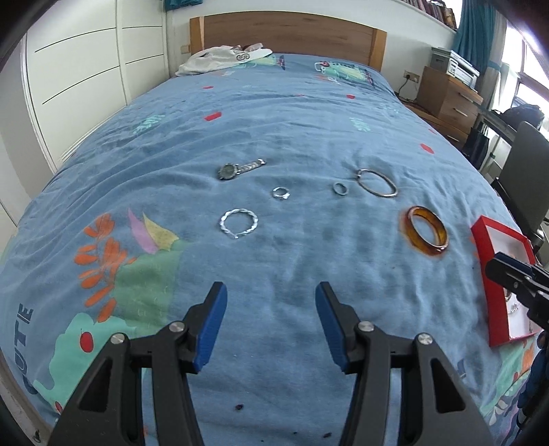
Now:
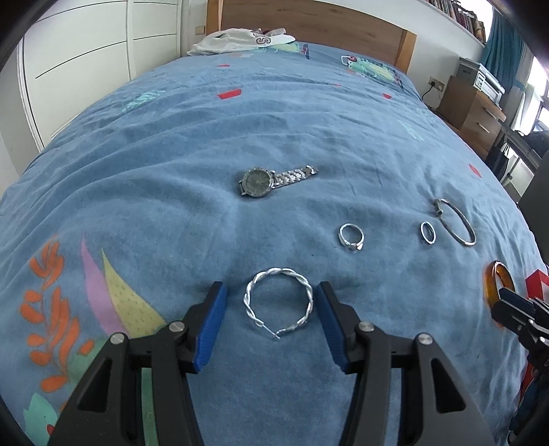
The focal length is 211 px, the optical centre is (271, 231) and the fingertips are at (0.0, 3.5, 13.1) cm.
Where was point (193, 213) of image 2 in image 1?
[194, 189]
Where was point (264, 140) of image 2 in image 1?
[234, 148]
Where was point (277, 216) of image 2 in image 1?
[238, 186]
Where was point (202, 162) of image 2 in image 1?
[197, 163]
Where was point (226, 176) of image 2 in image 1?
[211, 169]
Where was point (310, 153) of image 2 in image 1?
[262, 152]
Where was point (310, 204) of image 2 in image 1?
[256, 179]
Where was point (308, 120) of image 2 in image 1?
[266, 130]
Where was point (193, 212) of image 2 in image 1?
[194, 188]
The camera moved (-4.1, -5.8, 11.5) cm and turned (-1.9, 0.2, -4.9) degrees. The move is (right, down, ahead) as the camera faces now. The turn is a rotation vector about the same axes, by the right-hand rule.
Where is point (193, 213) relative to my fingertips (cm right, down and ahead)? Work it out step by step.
In image 1: (194, 189)
Lens distortion: too large to triangulate
Depth ≈ 13.6 cm
Right of the camera ≈ -5.3 cm
Down from the camera ≈ -1.2 cm
From the fingertips = (right, down, depth) - fingertips = (-5.3, -1.2, 13.6) - (0.0, 3.5, 13.1) = (-5.3, -4.7, 0.5) cm
Between the fingers? no
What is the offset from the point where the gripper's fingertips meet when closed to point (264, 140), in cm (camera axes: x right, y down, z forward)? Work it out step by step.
In image 1: (234, 148)
Lens distortion: too large to triangulate
Depth ≈ 19.5 cm
Right of the camera ≈ -0.7 cm
Down from the camera ≈ -8.9 cm
From the fingertips = (right, down, depth) - fingertips = (-0.7, -8.9, 19.5) - (0.0, 3.5, 13.1) = (-0.7, -12.4, 6.4) cm
Between the fingers? no
